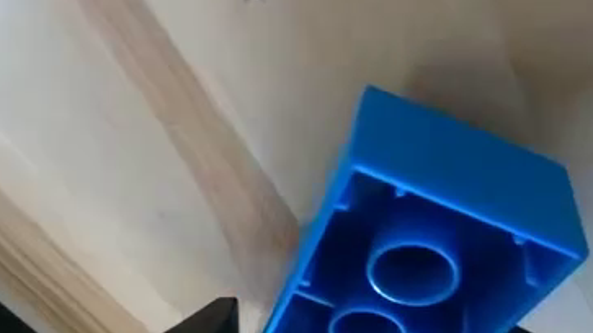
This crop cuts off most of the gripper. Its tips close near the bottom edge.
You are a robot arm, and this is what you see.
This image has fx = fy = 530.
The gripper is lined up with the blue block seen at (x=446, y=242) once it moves 1cm right and 3cm up.
